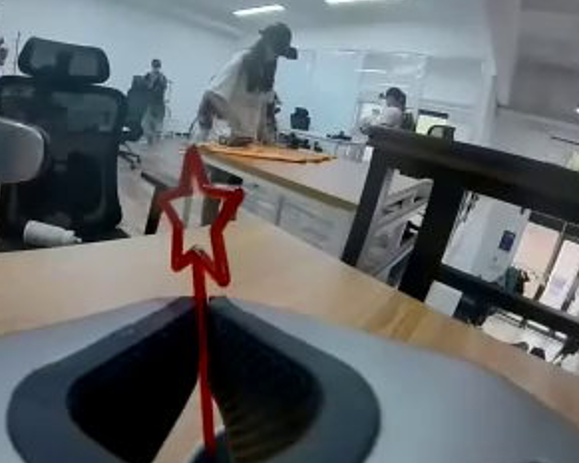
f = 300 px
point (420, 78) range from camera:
5.3 metres
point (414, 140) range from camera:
0.6 metres
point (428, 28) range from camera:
4.9 metres
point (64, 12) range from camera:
3.6 metres
